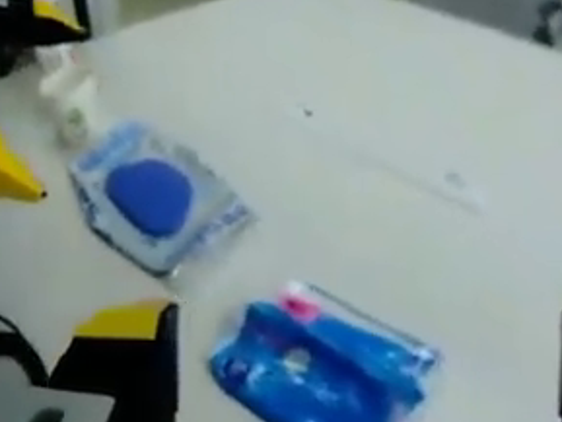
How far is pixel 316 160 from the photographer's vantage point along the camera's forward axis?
44.8 centimetres

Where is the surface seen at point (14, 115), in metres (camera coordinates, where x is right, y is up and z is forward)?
(-0.414, 0.116, 0.523)

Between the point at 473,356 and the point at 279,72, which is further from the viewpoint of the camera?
the point at 279,72

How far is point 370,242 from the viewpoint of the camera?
1.186 ft

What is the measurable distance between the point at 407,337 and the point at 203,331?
5.96 inches

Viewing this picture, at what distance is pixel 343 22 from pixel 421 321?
26.31 inches

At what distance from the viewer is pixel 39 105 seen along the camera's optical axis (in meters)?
0.539

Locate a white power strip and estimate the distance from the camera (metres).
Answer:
(384,168), 0.434 metres

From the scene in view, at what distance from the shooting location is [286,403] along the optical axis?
0.250 meters

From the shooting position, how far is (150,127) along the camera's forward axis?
49.7cm

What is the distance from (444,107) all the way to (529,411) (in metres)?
0.419

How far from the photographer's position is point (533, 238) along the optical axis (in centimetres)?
34.9

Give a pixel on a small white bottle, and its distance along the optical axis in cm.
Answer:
(72, 100), 41.9 cm

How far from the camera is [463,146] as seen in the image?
1.502 ft

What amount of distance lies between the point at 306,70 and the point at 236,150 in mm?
221

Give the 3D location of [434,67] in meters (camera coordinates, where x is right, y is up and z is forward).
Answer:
(0.252, 0.235, 0.617)

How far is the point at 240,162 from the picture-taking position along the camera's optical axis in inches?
17.57

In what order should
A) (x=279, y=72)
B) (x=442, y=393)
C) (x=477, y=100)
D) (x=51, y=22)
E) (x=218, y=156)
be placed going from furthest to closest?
(x=279, y=72) > (x=477, y=100) > (x=218, y=156) > (x=442, y=393) > (x=51, y=22)

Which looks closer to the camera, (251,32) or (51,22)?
(51,22)
